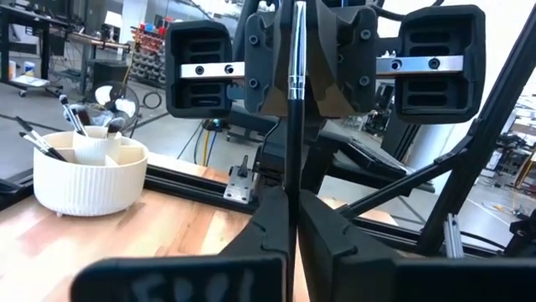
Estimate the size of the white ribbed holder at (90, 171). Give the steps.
Real size ≈ 13.2 cm
Opposite edges: (69, 215), (106, 127)
Apparent size = sqrt((106 - 69)^2 + (215 - 127)^2) = 95 px
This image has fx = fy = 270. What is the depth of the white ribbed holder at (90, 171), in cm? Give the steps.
Depth = focal length * real size / apparent size = 270 * 13.2 / 95 = 37.5 cm
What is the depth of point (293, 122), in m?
0.097
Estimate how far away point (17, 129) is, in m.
2.416
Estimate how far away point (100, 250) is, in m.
0.347
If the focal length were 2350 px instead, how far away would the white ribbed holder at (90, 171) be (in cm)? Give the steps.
Depth = focal length * real size / apparent size = 2350 * 13.2 / 95 = 326.5 cm
